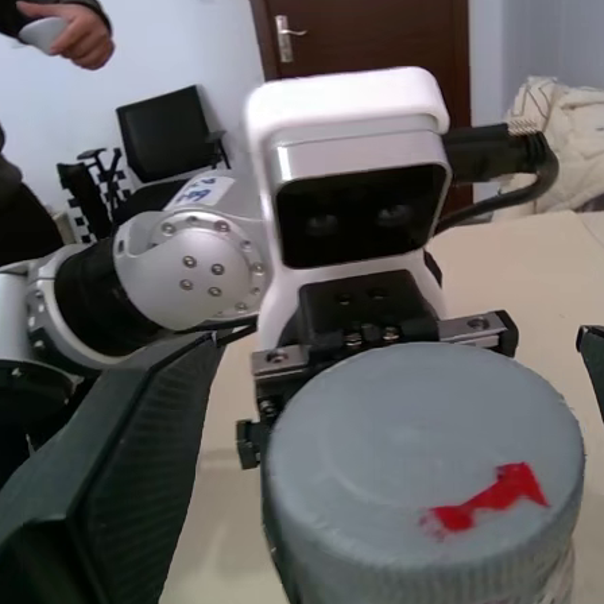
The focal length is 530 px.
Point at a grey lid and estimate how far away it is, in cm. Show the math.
Position in the image: (424, 486)
Edges: (262, 484), (583, 484)
Size in pixels = 583 − 262 = 321 px
Real size ≈ 4.4 cm
Distance = focal length × real size ÷ size in pixels = 530 × 4.4 ÷ 321 = 7.3 cm
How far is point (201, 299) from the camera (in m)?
0.229
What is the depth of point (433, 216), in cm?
13.8
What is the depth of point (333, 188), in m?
0.119
